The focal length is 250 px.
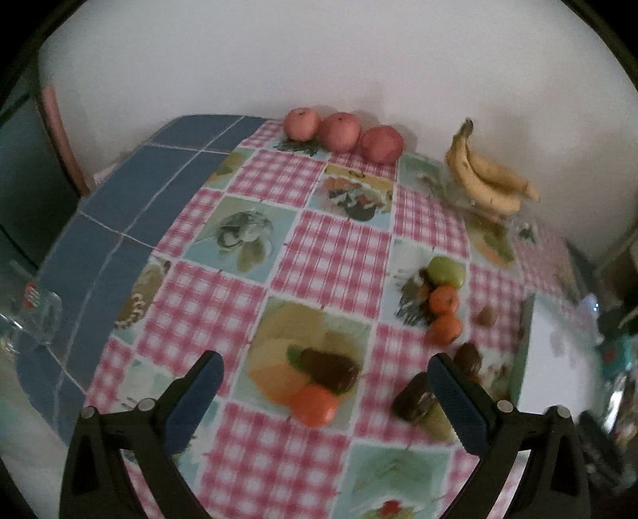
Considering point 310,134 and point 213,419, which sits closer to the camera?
point 213,419

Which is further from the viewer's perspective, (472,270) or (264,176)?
(264,176)

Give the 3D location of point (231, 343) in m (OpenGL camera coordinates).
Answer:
(-0.092, -0.063, -0.229)

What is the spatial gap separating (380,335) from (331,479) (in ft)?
0.519

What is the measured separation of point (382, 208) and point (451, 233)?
114mm

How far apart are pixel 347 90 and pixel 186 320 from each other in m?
0.482

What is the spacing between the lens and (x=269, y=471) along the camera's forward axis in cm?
17.0

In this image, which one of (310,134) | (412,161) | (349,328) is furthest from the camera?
(412,161)

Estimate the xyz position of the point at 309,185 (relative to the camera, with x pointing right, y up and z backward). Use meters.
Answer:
(-0.020, 0.140, -0.343)

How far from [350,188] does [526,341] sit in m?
0.338

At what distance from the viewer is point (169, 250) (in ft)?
0.886

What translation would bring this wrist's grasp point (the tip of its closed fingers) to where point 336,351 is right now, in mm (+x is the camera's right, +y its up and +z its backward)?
(14, -37, -107)

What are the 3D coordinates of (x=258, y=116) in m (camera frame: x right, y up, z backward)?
(-0.150, 0.378, -0.461)

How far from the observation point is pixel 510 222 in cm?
31.5

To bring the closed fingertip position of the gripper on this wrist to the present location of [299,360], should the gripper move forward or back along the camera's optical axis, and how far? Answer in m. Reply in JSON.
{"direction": "forward", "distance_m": 0.087}

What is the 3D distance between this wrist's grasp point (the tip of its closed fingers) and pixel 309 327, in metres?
0.118

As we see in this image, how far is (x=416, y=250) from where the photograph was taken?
0.308 metres

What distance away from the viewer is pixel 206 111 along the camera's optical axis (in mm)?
460

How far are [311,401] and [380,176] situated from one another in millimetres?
355

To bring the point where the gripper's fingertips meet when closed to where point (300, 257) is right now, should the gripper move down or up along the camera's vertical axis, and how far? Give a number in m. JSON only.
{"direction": "up", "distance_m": 0.061}

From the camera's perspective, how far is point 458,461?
18.4 centimetres

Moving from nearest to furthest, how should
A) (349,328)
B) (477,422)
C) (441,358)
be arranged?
(477,422)
(441,358)
(349,328)

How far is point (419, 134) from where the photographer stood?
0.408 metres

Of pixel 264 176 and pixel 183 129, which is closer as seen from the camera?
pixel 264 176

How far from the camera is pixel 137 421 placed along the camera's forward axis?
51mm

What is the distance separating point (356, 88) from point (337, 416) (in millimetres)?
530

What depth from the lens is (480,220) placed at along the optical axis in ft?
1.196
